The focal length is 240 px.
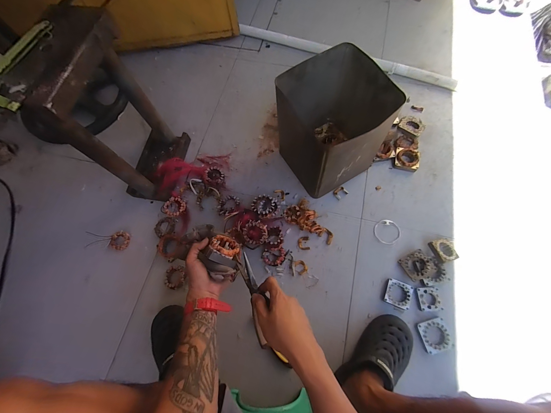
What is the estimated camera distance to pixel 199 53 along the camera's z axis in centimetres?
101.6

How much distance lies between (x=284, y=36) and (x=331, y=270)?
96.3 cm

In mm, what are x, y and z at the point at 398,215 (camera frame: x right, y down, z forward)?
(391, 30, 759)

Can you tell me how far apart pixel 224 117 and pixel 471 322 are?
1318 millimetres

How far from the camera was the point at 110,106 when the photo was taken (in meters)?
0.90

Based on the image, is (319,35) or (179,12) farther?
(319,35)

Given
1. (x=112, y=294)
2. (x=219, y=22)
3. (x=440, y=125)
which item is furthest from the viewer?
(x=219, y=22)

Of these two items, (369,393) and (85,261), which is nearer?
(369,393)

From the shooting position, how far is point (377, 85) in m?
0.60

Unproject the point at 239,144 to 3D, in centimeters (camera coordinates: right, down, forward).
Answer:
(-13.2, -22.5, 86.4)

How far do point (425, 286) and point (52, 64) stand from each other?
3.207 feet

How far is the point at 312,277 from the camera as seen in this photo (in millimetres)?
694

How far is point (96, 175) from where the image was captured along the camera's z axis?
2.696 feet

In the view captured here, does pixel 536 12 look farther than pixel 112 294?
Yes

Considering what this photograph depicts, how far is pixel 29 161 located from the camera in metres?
0.87

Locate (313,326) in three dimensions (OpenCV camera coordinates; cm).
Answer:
(10.5, 33.2, 65.8)

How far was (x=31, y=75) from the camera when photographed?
0.41 meters

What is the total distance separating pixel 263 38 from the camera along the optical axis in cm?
104.4

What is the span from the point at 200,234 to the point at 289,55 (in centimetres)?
85.7

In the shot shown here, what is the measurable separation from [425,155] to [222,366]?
93.3 cm

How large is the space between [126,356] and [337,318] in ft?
1.92

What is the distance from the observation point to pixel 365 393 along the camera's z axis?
19.18 inches

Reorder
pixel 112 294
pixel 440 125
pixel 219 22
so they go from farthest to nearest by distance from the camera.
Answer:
pixel 219 22
pixel 440 125
pixel 112 294
